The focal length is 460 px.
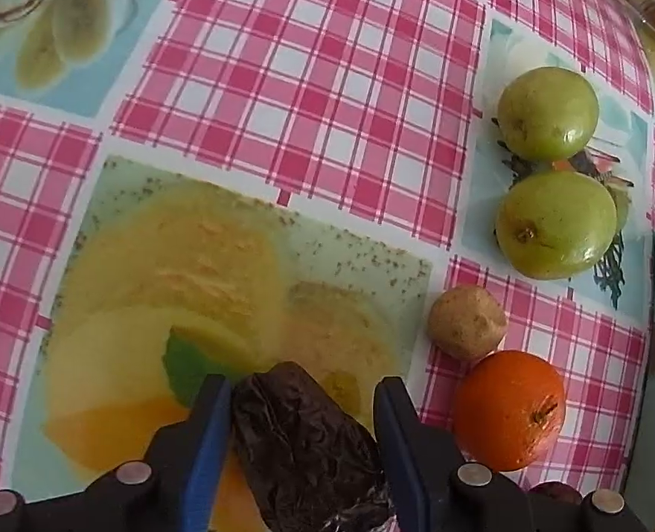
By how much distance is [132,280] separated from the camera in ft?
0.411

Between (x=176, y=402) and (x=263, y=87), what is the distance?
106 millimetres

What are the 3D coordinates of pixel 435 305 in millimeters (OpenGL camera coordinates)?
(34, -12, -141)

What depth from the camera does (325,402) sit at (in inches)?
4.56

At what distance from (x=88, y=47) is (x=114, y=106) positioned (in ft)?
0.093

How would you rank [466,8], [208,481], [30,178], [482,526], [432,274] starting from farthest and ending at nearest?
[466,8], [432,274], [30,178], [208,481], [482,526]

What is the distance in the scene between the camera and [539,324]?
164 mm

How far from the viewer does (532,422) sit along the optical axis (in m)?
0.121

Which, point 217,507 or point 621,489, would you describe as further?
point 621,489

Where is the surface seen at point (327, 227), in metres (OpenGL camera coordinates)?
(0.000, 0.012, -0.145)

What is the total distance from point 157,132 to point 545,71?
14.2cm

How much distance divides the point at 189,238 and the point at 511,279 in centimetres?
11.6

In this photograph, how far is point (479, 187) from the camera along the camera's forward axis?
0.165m

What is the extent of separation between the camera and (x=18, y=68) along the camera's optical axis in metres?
0.122

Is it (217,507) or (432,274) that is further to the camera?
(432,274)

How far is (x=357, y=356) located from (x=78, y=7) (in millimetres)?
162

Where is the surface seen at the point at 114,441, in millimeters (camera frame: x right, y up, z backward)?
(-61, -52, -116)

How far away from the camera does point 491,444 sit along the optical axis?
0.124 metres

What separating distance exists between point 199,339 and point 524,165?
14.3cm

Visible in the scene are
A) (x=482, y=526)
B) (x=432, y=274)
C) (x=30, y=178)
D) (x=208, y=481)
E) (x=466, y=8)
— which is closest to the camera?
(x=482, y=526)

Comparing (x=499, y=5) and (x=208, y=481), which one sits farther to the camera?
(x=499, y=5)

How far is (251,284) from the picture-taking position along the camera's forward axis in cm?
13.5

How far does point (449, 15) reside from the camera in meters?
0.175
